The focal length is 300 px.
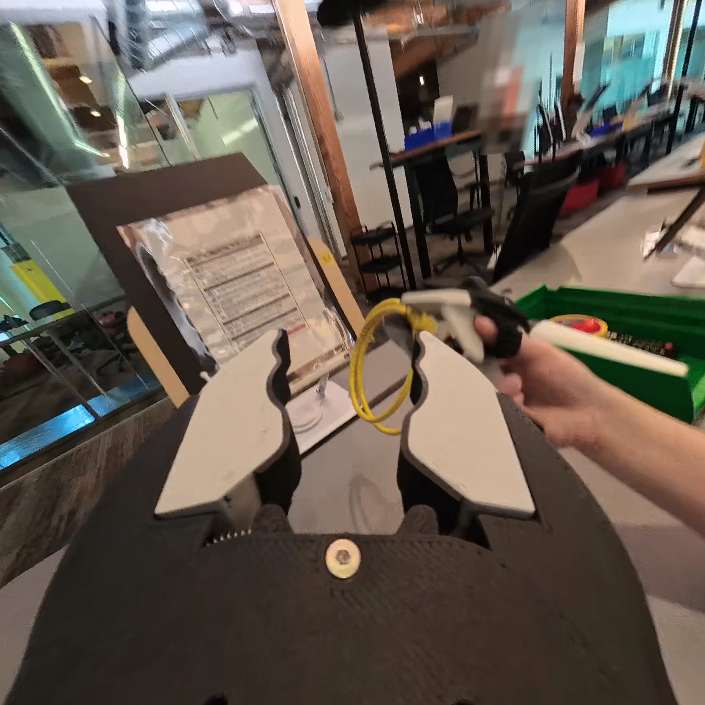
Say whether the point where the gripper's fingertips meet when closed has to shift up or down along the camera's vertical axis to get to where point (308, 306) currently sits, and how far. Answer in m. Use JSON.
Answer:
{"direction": "up", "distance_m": 0.073}

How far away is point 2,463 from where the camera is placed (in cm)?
237.7

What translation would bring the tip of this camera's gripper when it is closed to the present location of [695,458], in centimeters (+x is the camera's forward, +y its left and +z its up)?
(6.4, -24.3, -8.3)

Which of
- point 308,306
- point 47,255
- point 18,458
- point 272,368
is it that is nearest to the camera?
point 272,368

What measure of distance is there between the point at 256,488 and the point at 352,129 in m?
6.020

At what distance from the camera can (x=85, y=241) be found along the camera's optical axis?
4.508 metres

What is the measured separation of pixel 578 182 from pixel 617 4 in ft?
9.069

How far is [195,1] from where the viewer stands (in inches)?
94.83

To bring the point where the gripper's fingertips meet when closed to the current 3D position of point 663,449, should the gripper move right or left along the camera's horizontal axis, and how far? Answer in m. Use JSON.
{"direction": "right", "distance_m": 0.225}

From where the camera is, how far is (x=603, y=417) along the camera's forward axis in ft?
0.737

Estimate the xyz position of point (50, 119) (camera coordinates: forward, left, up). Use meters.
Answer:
(3.530, 3.609, 2.785)

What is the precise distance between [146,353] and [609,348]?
674mm

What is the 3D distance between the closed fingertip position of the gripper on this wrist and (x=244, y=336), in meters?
0.369

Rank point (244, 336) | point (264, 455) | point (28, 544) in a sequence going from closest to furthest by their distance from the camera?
point (264, 455) < point (244, 336) < point (28, 544)

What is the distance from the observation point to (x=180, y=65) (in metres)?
2.976

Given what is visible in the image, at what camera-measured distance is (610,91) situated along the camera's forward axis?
4.536 metres

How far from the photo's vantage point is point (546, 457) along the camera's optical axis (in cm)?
7.2

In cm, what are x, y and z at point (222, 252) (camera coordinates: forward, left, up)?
(45.5, 20.0, 15.4)

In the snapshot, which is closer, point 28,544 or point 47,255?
point 28,544

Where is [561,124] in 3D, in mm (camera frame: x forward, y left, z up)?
(2704, -1915, 2086)

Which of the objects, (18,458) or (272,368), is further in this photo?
(18,458)

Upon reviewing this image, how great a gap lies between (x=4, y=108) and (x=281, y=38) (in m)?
3.178

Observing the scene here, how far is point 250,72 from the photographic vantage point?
333.9cm

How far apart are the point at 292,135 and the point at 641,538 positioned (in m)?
5.242

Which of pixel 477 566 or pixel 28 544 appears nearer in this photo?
pixel 477 566

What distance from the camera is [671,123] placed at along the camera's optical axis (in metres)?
4.163

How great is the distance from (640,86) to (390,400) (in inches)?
274.13
